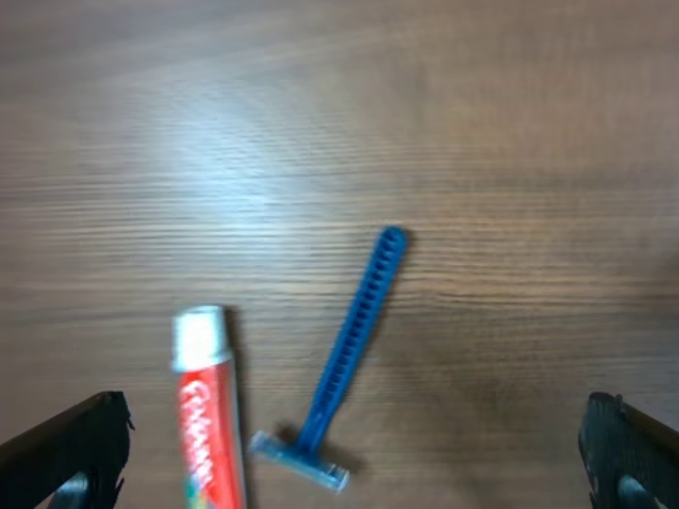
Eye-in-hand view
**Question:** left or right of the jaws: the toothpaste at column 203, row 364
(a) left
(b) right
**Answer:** (a)

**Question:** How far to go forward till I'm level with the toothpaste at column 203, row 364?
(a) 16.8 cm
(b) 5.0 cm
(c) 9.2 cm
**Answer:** (c)

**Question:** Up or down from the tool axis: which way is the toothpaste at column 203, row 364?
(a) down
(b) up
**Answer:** (a)

